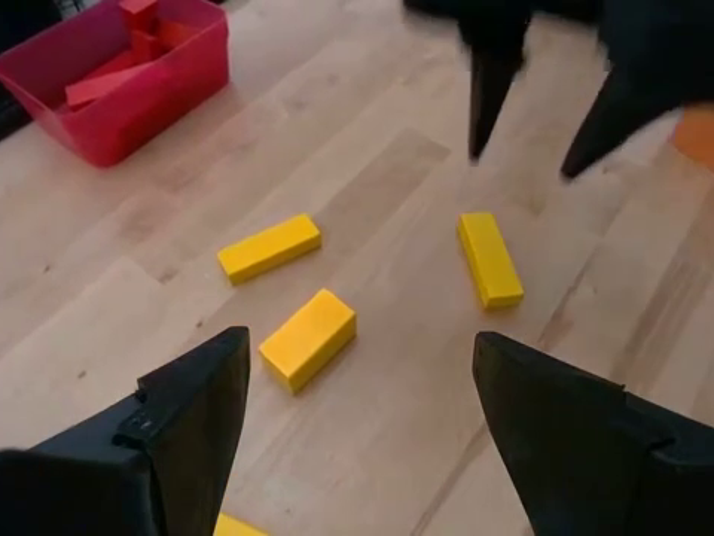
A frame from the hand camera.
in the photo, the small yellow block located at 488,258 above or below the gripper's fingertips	above
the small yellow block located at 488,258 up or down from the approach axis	down
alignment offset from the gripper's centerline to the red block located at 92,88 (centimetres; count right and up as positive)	[-20.8, +6.4]
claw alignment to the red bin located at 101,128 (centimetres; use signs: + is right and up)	[-19.1, +3.2]
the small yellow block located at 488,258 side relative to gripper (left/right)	right
